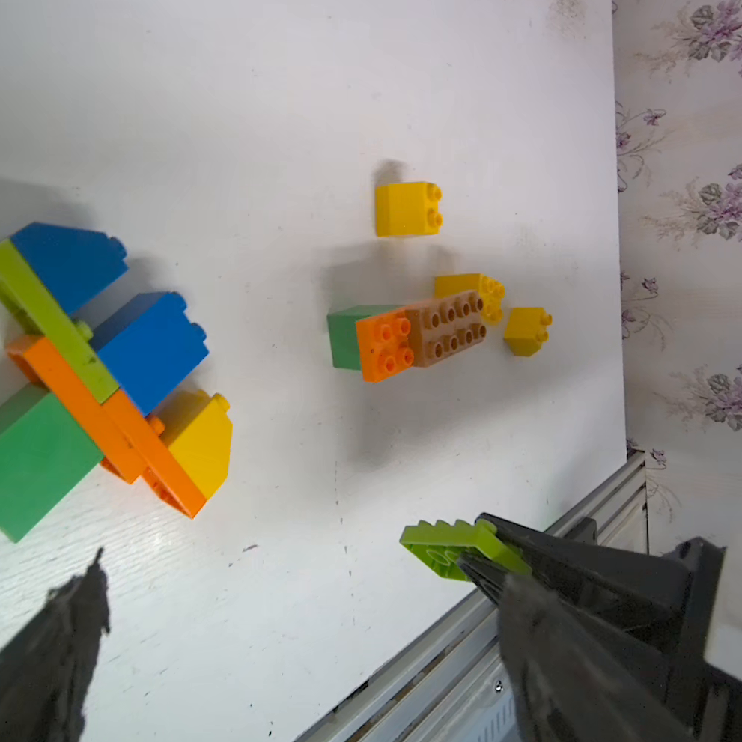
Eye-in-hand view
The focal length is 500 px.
1. Would the gripper have to move left or right to meet the thin lime lego plate near (x=443, y=549)?
Confirmed: right.
2. How far forward of the tool tip is the thin lime lego plate near (x=443, y=549), along the tool axis?
Close to 4.6 inches.
